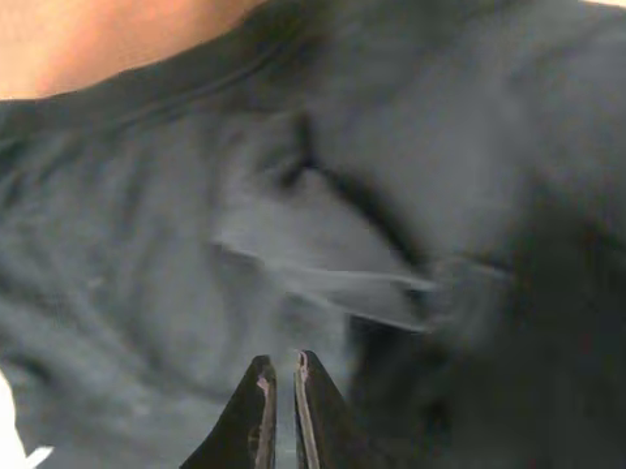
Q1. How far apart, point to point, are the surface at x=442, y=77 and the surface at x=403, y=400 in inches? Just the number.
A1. 5.2

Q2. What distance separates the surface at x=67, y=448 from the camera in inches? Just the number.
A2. 5.7

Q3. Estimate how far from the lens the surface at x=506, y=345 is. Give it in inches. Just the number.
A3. 6.3

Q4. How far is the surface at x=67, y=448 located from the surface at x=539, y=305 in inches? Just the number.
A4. 7.2

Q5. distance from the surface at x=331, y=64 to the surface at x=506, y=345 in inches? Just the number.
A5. 5.2

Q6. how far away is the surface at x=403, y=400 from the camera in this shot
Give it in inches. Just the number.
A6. 6.1

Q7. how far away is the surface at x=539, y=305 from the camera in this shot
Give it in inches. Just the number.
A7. 6.5

